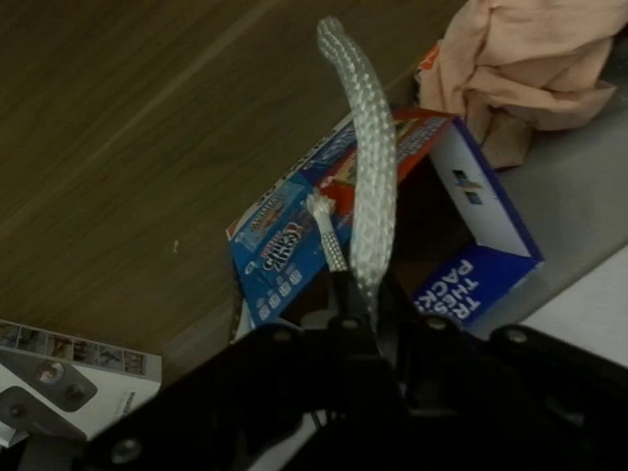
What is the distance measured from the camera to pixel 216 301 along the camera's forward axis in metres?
0.646

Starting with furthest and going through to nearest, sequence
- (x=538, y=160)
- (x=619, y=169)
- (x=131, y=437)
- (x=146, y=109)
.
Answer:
(x=538, y=160) → (x=619, y=169) → (x=146, y=109) → (x=131, y=437)

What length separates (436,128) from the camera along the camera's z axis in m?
0.387

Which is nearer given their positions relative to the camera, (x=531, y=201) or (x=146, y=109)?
(x=146, y=109)

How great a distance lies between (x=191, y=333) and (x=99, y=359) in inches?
4.88

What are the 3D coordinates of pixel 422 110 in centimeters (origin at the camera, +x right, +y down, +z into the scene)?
(9.3, -10.8, 42.5)

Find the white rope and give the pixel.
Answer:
(375, 163)

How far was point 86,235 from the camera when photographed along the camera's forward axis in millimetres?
559

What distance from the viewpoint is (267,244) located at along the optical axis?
1.589ft

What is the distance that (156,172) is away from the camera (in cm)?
55.3

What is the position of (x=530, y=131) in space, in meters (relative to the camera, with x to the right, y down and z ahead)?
(0.290, -0.141, 0.670)

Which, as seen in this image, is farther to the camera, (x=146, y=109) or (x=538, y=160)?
(x=538, y=160)

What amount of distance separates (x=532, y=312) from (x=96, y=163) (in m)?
0.488

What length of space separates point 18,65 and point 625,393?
1.835ft

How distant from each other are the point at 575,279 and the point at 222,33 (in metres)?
0.440

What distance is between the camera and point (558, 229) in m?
0.544

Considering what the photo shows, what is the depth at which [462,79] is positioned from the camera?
0.580m

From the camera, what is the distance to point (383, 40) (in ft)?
1.871
